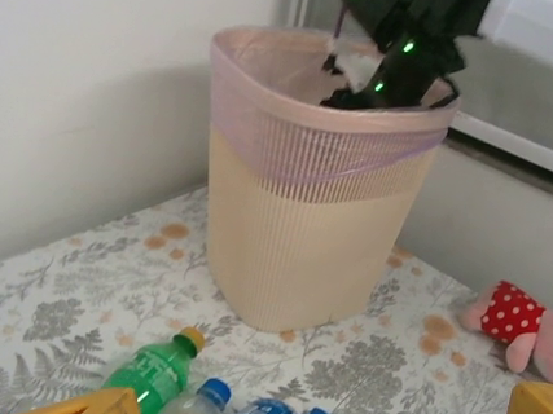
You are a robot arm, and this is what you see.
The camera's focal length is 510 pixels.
Input: Would shifting the green bottle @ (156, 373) to the right be the way to align it with the stationary gripper? Reply YES or NO.
Output: YES.
Input: Does the distance from the fingertips to the bin @ (314, 185), in a straight line, come to more than 53 centimetres? Reply YES or NO.
Output: NO.
Input: If the gripper were moved 12 centimetres forward, would its fingertips stop short of the green bottle? Reply YES or NO.
Output: YES.
Input: On screen, must the bin @ (314, 185) move down or up to reach the green bottle?
Output: down
